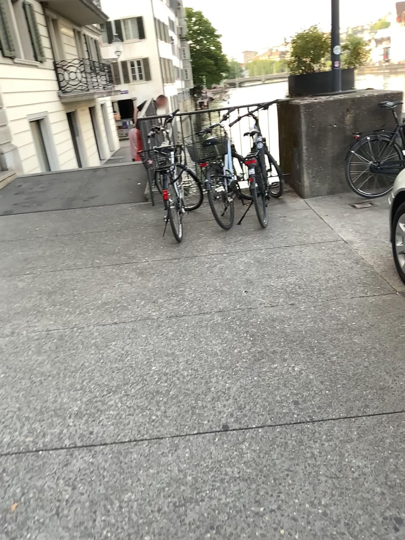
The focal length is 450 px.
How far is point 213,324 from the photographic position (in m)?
2.89

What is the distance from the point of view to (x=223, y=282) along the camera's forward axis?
348cm

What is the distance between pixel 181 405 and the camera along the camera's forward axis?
220 cm

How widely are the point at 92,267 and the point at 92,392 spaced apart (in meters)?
1.89

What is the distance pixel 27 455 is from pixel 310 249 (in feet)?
9.18

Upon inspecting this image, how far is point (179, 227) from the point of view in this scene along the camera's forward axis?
14.9ft

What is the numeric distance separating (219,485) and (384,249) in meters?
2.67

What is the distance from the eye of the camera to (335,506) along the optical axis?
1615mm

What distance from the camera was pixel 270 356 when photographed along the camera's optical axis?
251 centimetres

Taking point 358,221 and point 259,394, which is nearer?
point 259,394

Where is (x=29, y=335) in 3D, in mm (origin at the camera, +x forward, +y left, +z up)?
(3004, 1160, -447)

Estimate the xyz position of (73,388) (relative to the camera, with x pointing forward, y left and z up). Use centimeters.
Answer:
(240, 69, -64)

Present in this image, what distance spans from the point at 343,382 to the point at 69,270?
2.70m

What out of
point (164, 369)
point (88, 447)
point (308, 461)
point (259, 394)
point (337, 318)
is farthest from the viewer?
point (337, 318)

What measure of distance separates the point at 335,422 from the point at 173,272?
2.08 metres

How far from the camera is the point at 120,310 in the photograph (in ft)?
10.6

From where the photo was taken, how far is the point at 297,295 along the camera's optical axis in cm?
315

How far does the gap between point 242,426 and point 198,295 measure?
4.61 ft

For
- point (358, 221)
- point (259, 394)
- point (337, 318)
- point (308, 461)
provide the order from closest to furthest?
point (308, 461) → point (259, 394) → point (337, 318) → point (358, 221)

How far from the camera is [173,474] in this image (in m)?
1.81

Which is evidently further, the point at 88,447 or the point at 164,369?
the point at 164,369

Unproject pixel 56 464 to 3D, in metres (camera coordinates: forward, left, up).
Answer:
(1.92, 0.63, -0.84)

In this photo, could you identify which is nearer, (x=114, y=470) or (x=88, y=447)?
(x=114, y=470)
